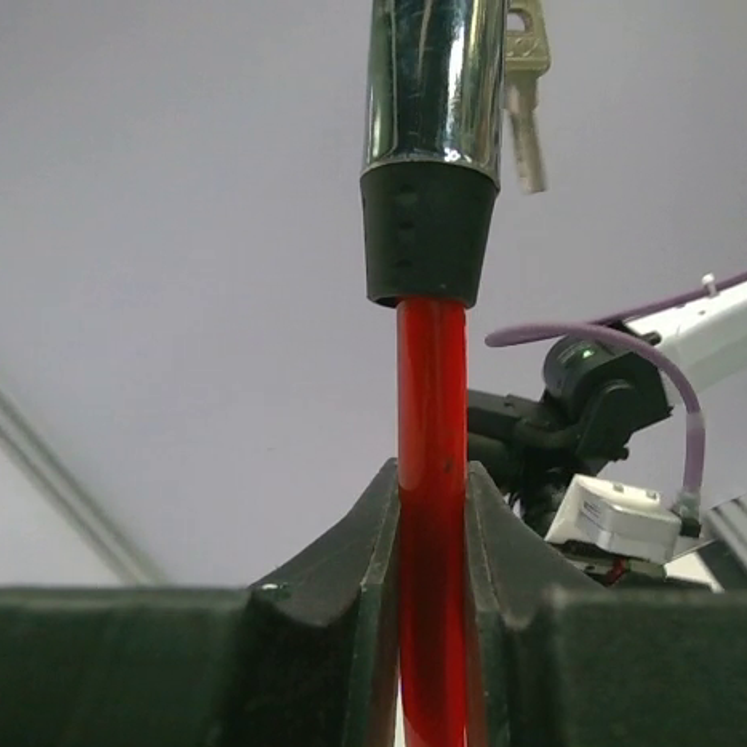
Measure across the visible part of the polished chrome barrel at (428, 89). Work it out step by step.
Physical size ≈ 2.2 cm
Opposite edges: (367, 87), (502, 93)
Size in the image = √((502 − 367)² + (93 − 87)²) = 135 px
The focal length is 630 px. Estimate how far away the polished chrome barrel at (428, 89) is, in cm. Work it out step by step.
Distance = focal length × physical size / size in the image = 630 × 2.2 / 135 = 10.3 cm
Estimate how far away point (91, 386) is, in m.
0.733
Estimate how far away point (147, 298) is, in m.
0.697
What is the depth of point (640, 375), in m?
0.392
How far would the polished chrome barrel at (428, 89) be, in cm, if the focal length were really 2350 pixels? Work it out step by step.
Distance = focal length × physical size / size in the image = 2350 × 2.2 / 135 = 38.3 cm
